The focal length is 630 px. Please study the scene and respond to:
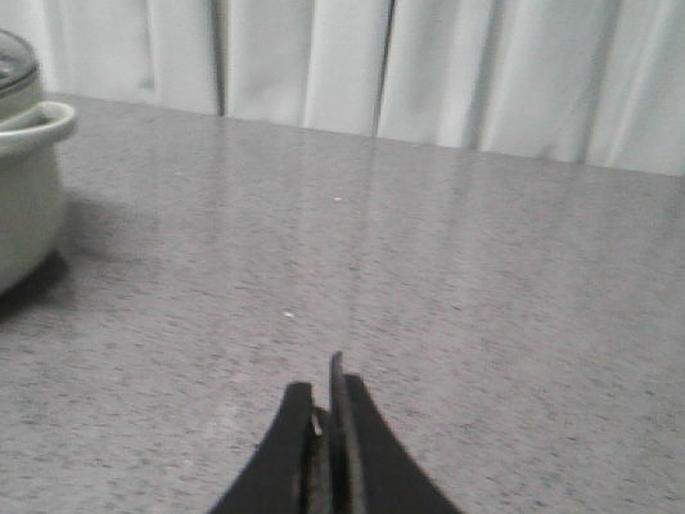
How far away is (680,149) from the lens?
73.3 cm

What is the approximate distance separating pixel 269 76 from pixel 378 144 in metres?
0.161

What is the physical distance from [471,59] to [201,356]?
1.647 feet

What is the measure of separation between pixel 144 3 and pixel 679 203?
637 mm

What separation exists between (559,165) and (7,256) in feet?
1.941

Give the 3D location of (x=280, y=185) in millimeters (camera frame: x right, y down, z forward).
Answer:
(-61, -71, 622)

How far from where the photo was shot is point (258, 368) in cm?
37.2

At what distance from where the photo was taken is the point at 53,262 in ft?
1.492

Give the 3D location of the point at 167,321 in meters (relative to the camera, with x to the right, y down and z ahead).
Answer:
(-0.113, 0.042, 0.404)

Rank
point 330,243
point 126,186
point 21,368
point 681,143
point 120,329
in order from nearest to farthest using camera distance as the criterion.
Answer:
point 21,368 → point 120,329 → point 330,243 → point 126,186 → point 681,143

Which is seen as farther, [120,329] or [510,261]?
[510,261]

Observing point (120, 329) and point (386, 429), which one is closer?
point (386, 429)

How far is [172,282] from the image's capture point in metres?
0.447

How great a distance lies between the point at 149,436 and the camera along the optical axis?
1.042 feet

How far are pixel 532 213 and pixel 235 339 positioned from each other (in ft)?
1.122

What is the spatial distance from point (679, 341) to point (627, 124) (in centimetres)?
36.5

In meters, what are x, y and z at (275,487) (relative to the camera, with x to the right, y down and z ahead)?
(-0.008, 0.029, 0.079)

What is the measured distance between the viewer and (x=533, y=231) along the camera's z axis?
1.892 ft

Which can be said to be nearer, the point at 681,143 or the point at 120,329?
the point at 120,329

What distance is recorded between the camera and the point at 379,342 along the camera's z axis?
40.6 centimetres

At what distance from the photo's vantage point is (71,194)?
22.05 inches

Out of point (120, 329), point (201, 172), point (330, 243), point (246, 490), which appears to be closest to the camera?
point (246, 490)

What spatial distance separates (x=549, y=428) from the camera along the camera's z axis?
351mm
